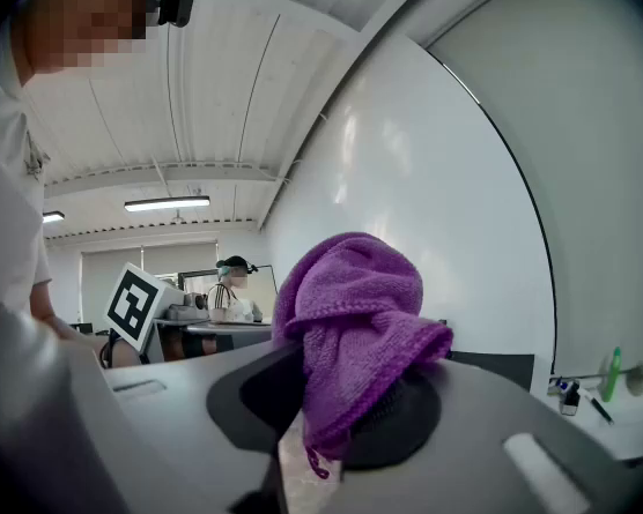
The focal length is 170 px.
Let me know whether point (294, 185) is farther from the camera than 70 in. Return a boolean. True
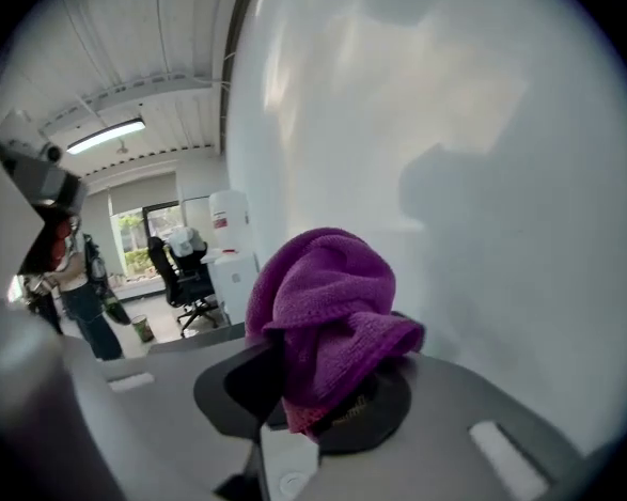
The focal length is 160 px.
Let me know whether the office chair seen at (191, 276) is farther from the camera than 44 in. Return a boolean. True
